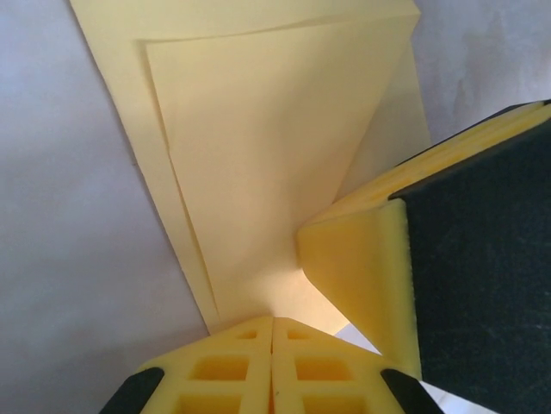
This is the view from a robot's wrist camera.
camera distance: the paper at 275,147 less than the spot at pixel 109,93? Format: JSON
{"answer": false}

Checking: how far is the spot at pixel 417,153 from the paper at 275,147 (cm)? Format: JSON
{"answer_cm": 5.9}

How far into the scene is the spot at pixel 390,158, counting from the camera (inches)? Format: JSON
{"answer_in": 4.4}

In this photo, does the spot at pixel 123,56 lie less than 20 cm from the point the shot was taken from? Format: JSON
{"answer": true}

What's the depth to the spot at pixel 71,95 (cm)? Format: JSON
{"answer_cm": 6.5}

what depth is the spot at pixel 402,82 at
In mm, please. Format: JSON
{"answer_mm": 111}

